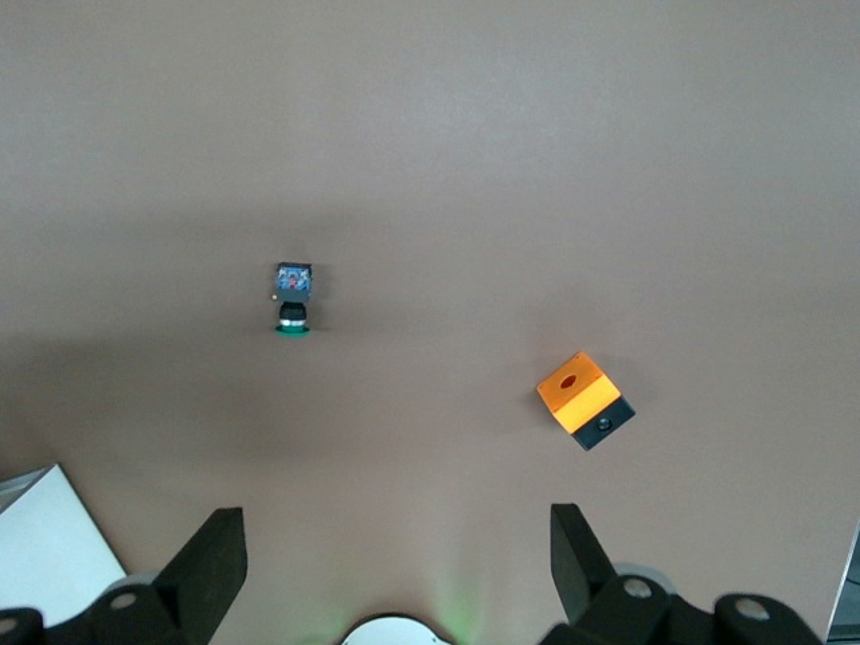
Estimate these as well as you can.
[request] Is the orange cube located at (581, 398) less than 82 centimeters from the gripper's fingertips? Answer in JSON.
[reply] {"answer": true}
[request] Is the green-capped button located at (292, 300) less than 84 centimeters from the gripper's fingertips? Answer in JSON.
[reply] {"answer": true}
